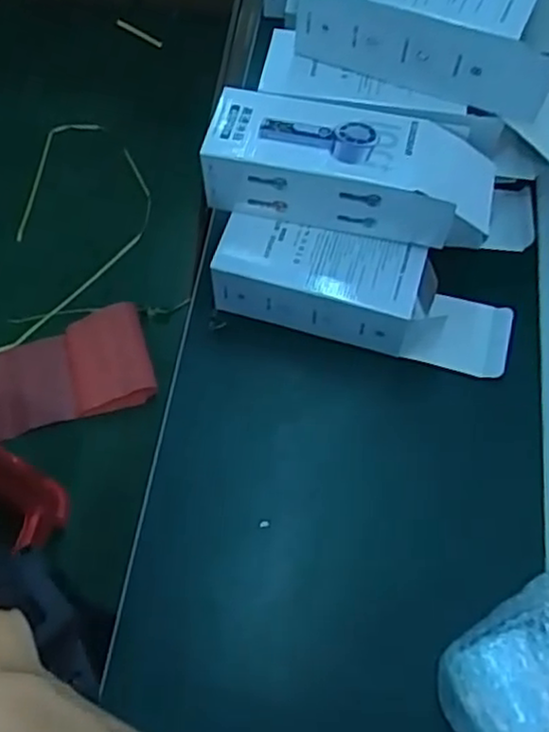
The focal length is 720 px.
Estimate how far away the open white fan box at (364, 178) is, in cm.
56.5
